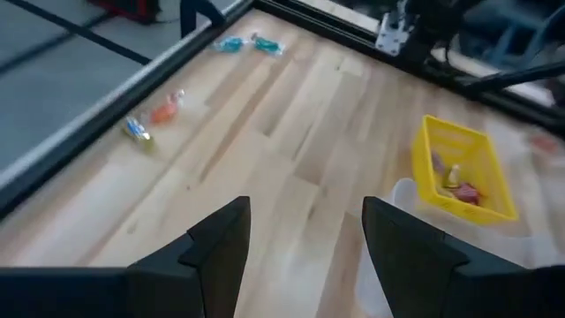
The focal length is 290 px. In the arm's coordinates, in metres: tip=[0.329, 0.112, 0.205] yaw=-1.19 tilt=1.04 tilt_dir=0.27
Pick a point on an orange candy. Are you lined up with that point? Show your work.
Orange candy: pixel (168, 108)
Where the gripper would land if lowered vertically: below the image
Offset right in the image ~ -0.139 m
Offset up in the image ~ 0.254 m
Image right, in the arm's axes = (cos(yaw), sin(yaw)) = (cos(-1.19), sin(-1.19)) = (0.372, -0.928)
Image up, in the arm's axes = (-sin(yaw), cos(yaw)) = (0.928, 0.372)
Move = offset right * image right + offset up * image up = -0.139 * (0.372, -0.928) + 0.254 * (0.928, 0.372) = (0.184, 0.223) m
Target = tip + move = (0.329, 0.112) + (0.184, 0.223) = (0.513, 0.335) m
Length of the move = sqrt(0.184**2 + 0.223**2) = 0.289 m
Lined up (within 0.02 m)? 0.289 >= 0.02, so no
